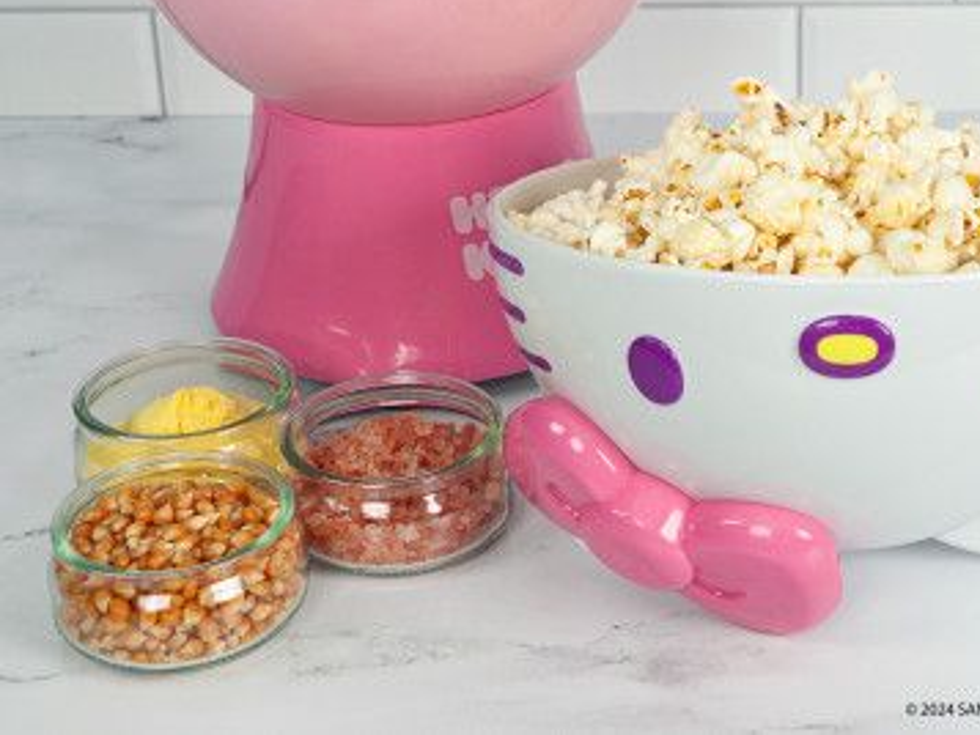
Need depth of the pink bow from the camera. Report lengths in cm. 97.8
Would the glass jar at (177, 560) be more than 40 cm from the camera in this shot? yes
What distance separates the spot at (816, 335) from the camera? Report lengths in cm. 93.4
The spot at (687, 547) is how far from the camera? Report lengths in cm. 97.4
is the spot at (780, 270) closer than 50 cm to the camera no
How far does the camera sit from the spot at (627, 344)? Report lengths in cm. 96.2
